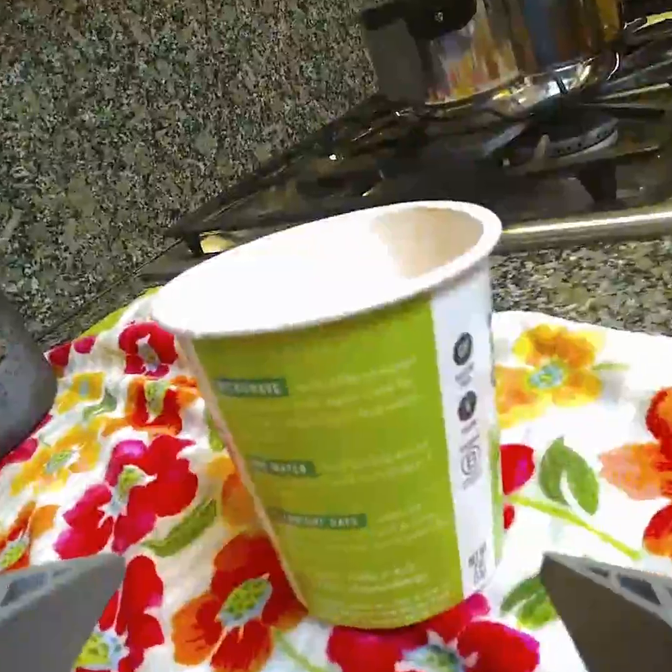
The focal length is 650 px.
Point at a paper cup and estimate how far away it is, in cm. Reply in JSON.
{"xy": [333, 340], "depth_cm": 12.7}
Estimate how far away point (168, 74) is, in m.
0.701
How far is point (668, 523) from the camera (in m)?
0.171
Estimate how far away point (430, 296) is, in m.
0.128
